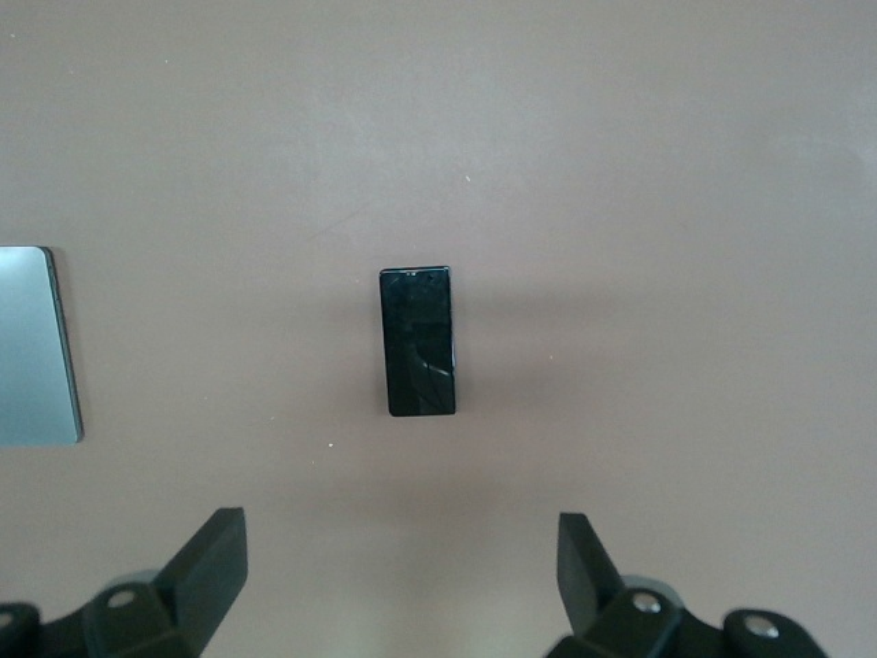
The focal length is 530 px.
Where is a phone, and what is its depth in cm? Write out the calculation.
Pixel: (415, 294)
Edges: (414, 267), (421, 414)
Span in pixels = √((421 − 414)² + (414 − 267)²) = 147 px
True span ≈ 15.4 cm
Distance from the camera = focal length × true span / span in pixels = 530 × 15.4 / 147 = 55.5 cm
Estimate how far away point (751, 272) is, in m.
0.542
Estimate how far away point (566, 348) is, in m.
0.558
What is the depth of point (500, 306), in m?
0.548
